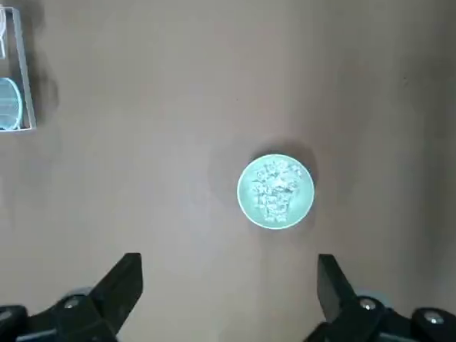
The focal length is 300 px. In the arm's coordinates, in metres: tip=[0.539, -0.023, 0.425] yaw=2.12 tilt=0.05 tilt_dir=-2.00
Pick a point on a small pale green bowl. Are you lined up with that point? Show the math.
Small pale green bowl: pixel (301, 203)
Where the gripper would land: (253, 171)
Gap right in the image ≈ 0.091 m
Gap up in the image ≈ -0.060 m
Image right, in the arm's axes = (cos(yaw), sin(yaw)) = (cos(2.12), sin(2.12)) = (-0.522, 0.853)
Image up, in the arm's axes = (-sin(yaw), cos(yaw)) = (-0.853, -0.522)
Move = gap right × image right + gap up × image up = 0.091 × (-0.522, 0.853) + (-0.060) × (-0.853, -0.522) = (0.004, 0.109) m
New position = tip + move = (0.539, -0.023) + (0.004, 0.109) = (0.543, 0.086) m
Distance to move = √(0.004² + 0.109²) = 0.109 m
Lined up (within 0.02 m)? 0.109 ≥ 0.02, so no
